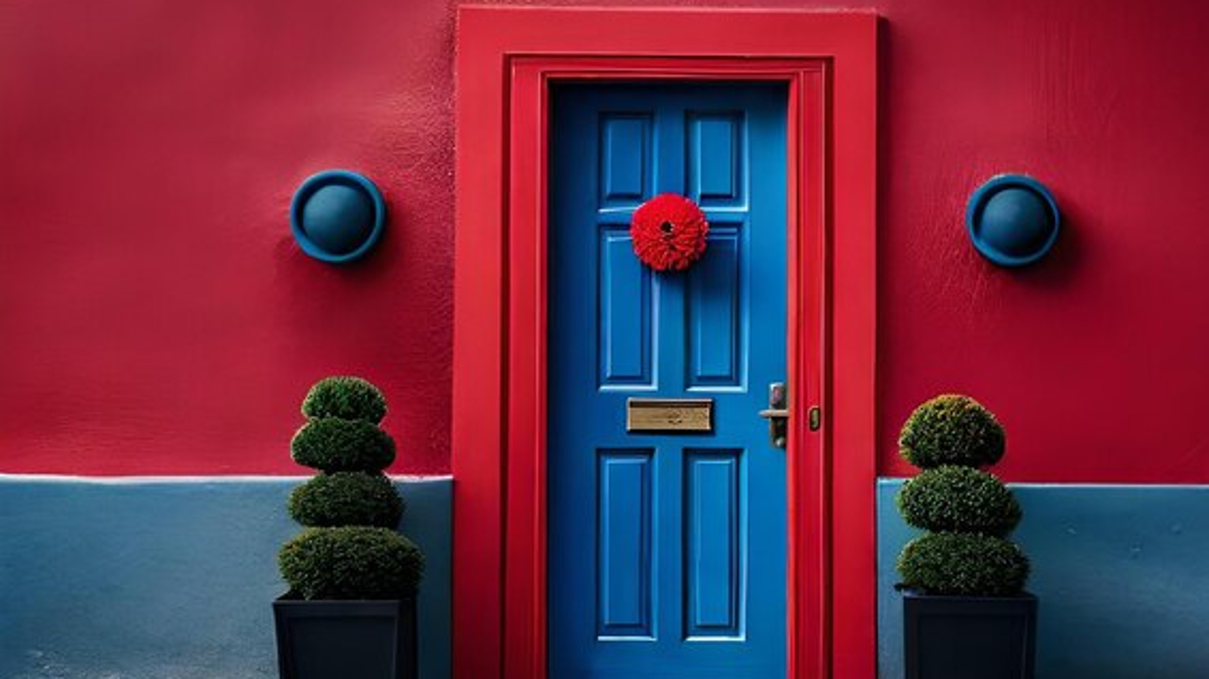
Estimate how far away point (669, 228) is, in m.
6.195
